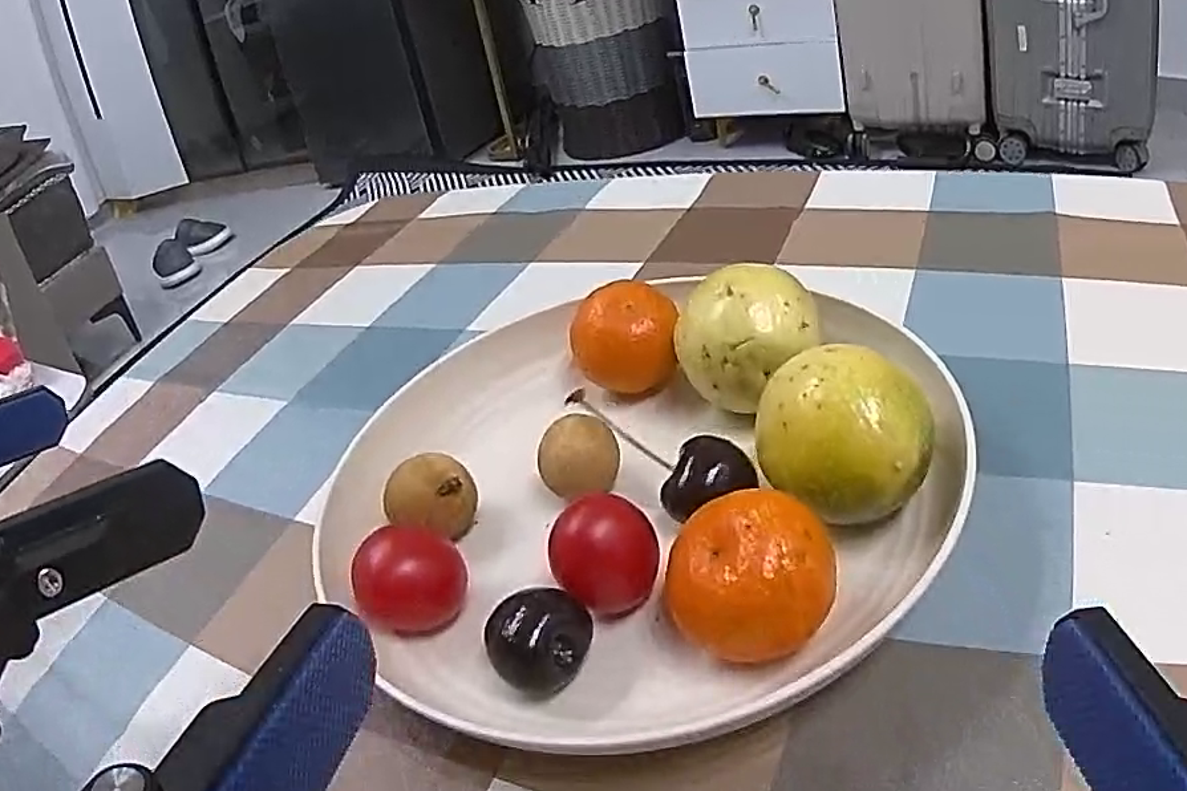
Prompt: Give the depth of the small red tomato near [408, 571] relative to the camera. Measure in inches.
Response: Approx. 8.9 inches.

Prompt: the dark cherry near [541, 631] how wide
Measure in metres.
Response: Approx. 0.028 metres.

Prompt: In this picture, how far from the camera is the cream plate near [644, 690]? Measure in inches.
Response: Approx. 8.4 inches.

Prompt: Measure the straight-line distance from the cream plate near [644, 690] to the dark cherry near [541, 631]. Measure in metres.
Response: Approx. 0.033 metres.

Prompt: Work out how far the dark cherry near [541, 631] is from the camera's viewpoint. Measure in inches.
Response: Approx. 8.1 inches.

